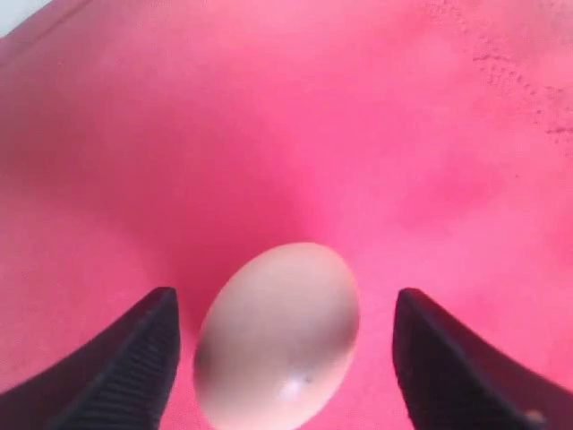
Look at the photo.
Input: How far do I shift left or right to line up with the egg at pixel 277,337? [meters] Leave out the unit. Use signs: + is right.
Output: -0.003
